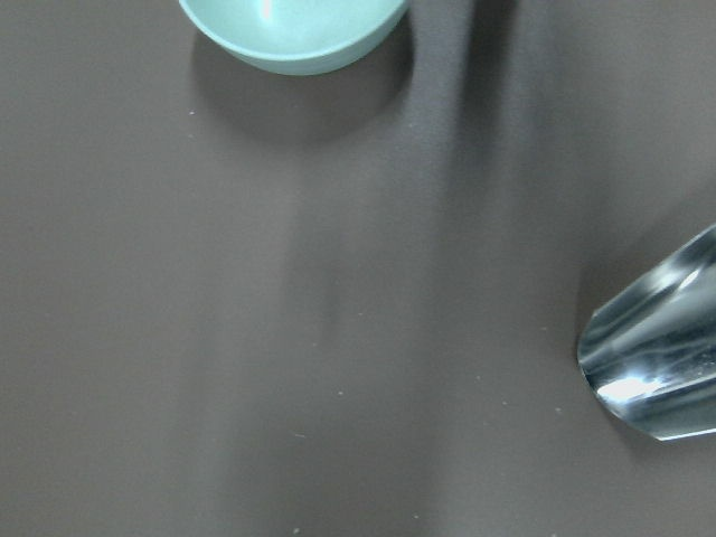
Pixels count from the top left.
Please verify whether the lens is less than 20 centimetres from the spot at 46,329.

No.

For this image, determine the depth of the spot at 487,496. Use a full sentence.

The camera sees the spot at 487,496 at a depth of 26.8 centimetres.

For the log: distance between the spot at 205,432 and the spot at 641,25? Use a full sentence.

The segment joining the spot at 205,432 and the spot at 641,25 has a length of 33.4 centimetres.

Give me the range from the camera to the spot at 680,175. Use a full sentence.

In this image, the depth of the spot at 680,175 is roughly 27.7 centimetres.

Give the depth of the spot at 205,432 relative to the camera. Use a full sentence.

The spot at 205,432 lies at roughly 28.8 centimetres from the camera.

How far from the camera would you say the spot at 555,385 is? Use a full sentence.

From the lens, the spot at 555,385 is about 27.1 centimetres away.

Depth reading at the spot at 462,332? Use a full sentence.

Along the camera's viewing axis, the spot at 462,332 is 27.9 centimetres out.

